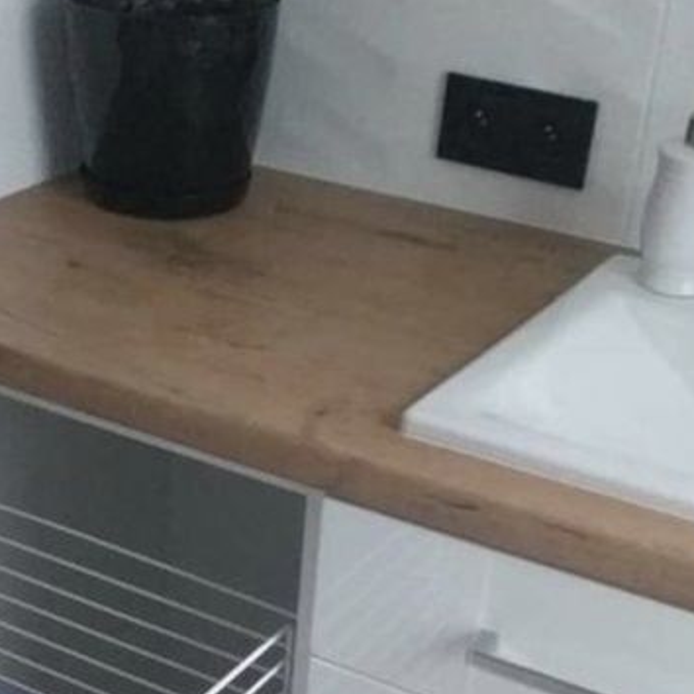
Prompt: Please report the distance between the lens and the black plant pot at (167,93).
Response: 1.82 m

